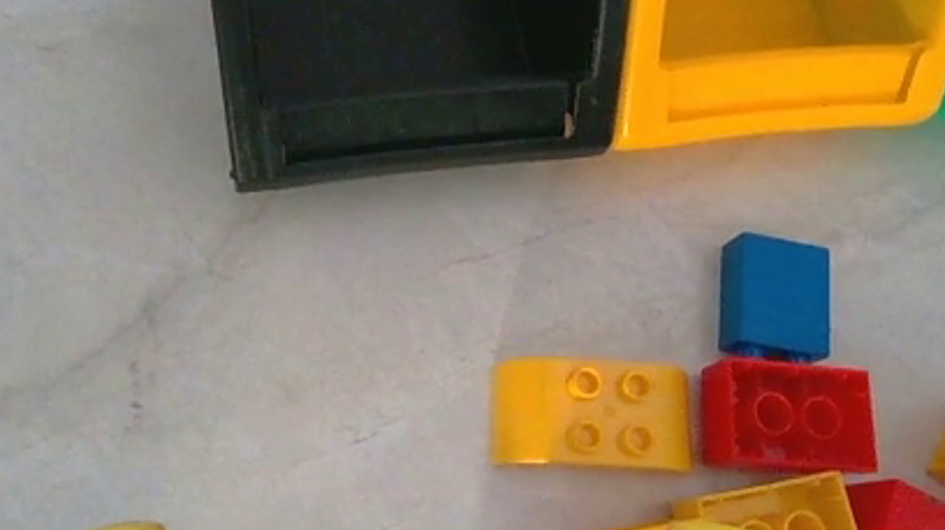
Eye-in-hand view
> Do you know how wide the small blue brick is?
About 1.4 inches.
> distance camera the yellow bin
About 13.6 inches.
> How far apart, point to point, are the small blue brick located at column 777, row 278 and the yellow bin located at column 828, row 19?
About 4.4 inches.
